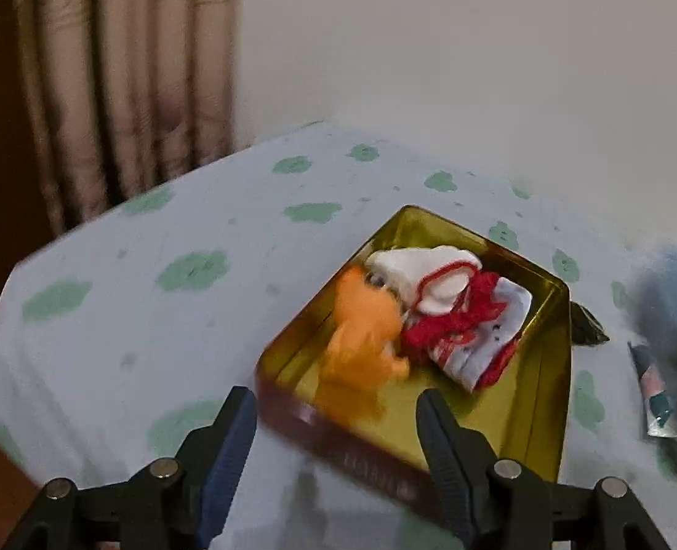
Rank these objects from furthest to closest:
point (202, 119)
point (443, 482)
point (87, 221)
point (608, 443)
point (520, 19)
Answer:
point (202, 119) > point (87, 221) > point (520, 19) > point (608, 443) > point (443, 482)

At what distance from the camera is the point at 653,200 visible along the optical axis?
1.371 ft

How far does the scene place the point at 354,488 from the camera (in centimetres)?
18.5

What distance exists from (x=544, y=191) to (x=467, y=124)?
0.527 ft

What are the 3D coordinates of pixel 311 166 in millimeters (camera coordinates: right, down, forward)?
(-36, -143, 483)

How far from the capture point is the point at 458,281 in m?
0.267

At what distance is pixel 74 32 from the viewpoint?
36.7 cm

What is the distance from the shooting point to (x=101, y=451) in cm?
17.1

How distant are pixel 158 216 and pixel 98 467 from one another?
0.801 ft

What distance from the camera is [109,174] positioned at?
0.597m

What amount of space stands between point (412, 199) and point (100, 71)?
54.5 centimetres

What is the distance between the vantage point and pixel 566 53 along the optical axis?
15.48 inches

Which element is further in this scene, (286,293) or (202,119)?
(202,119)

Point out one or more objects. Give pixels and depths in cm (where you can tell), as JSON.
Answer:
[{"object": "gold tin tray", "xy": [545, 392], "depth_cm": 23.3}, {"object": "orange plush toy", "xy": [364, 336], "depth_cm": 21.2}, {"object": "green-spotted white cloth", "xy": [127, 312], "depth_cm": 24.6}, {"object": "small packet", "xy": [656, 392]}]

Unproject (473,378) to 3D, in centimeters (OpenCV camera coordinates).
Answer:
(8.8, 6.6, 22.9)

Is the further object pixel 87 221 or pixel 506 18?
pixel 87 221

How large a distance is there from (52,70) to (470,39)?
627 millimetres

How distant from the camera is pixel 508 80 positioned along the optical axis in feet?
1.526
